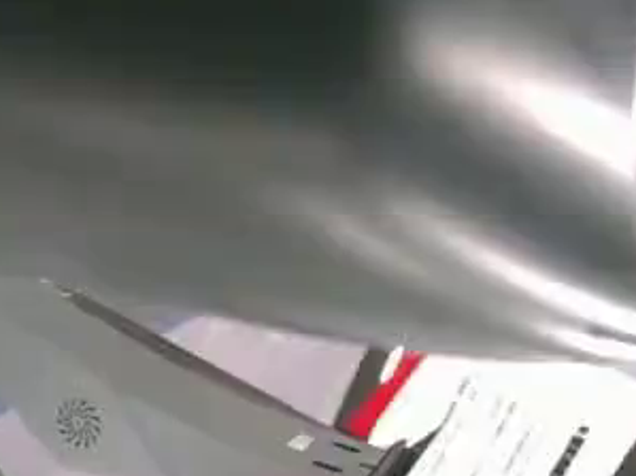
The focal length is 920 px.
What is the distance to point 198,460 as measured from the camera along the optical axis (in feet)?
4.83

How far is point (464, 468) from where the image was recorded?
608.6 cm

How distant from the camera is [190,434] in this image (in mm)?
1471

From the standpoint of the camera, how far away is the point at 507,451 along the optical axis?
19.948ft

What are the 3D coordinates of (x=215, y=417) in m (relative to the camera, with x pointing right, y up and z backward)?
(-0.170, -0.297, -1.513)

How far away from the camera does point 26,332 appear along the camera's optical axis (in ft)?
5.06

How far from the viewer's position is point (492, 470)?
6078 mm

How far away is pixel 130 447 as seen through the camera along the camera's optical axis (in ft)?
4.93

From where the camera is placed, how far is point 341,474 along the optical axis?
1.44 metres

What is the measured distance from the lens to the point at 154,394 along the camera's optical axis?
59.77 inches
